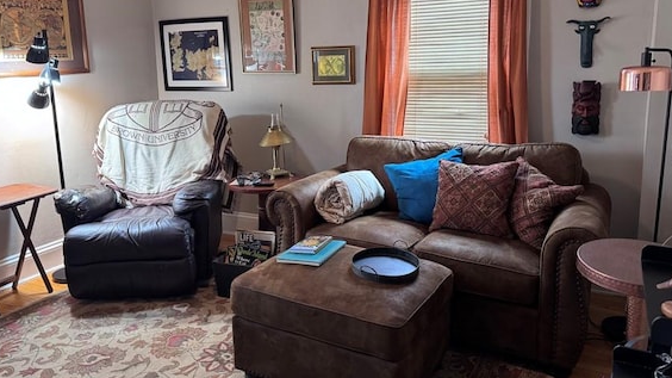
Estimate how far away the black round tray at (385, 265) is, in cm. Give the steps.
Endpoints: (351, 263), (419, 267)
True size ≈ 30.2 cm
Size in pixels = √((419 - 351)² + (267 - 263)²) = 68 px
Focal length ≈ 510 px
Depth = focal length · true size / size in pixels = 510 · 30.2 / 68 = 226.5 cm
